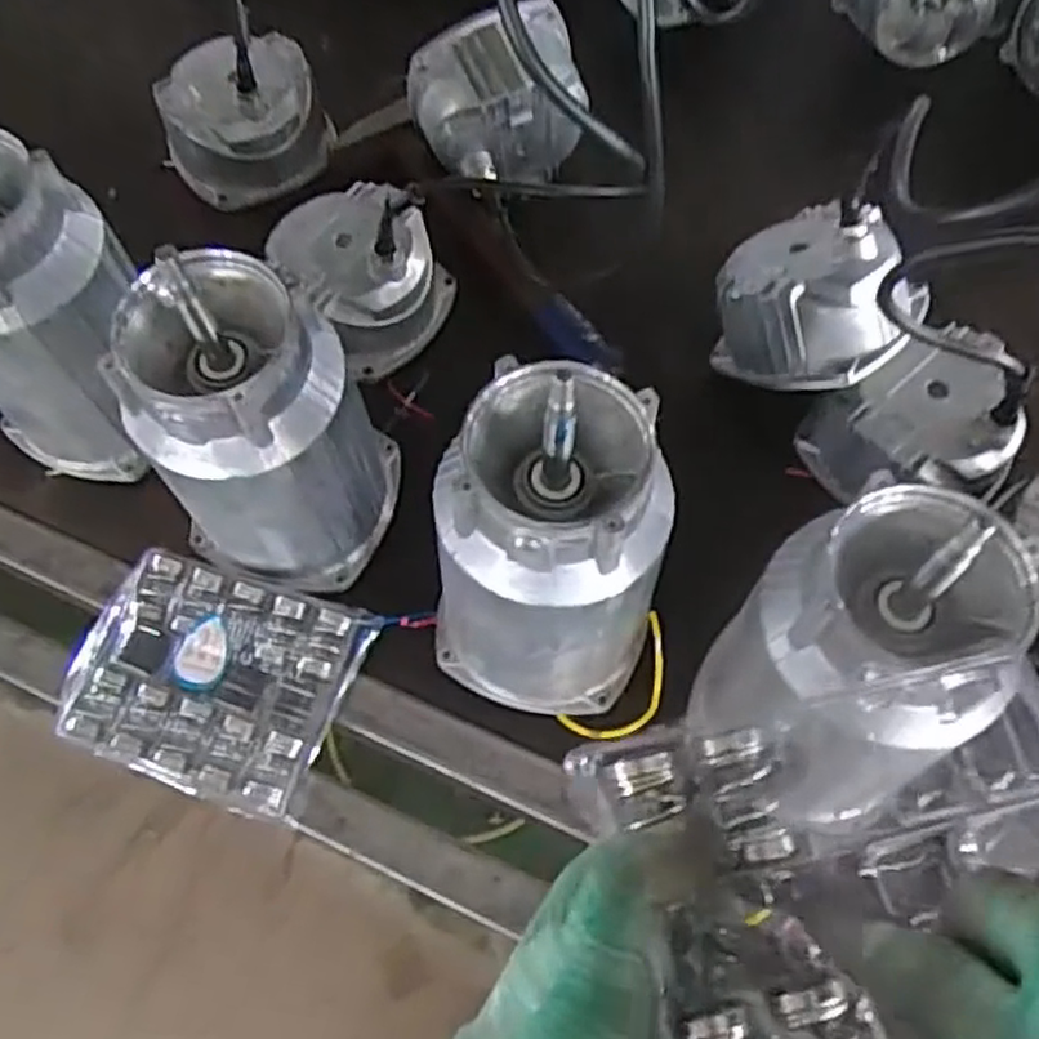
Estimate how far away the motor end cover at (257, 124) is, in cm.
75.4
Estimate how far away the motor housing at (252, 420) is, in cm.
53.4
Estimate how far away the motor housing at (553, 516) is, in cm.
50.0
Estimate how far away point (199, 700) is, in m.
0.569
